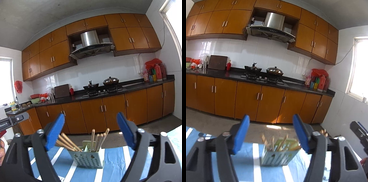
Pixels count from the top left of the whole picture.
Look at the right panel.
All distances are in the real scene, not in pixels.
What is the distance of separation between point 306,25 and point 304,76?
1177mm

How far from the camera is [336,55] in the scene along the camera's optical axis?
5.702 ft

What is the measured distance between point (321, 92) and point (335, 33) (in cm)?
155.3

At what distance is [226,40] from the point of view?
1.507 metres

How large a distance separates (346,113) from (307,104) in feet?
2.760

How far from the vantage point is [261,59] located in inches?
70.65

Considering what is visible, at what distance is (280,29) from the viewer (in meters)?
1.411

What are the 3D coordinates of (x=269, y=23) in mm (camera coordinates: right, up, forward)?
(-117, 1209, 1315)

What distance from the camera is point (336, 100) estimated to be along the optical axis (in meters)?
1.668

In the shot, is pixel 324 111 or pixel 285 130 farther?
pixel 324 111

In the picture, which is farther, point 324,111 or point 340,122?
point 324,111

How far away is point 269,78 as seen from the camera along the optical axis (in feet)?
5.312

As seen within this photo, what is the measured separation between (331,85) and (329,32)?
126.5 cm

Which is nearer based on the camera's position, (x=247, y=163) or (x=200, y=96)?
(x=247, y=163)

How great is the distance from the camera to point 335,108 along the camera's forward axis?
1.648 m

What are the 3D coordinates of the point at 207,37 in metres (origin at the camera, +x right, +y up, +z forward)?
(-1.441, 1.165, 1.277)

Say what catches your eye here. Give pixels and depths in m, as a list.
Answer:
- holder (279, 153): 0.269 m

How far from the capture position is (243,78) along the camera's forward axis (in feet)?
4.398
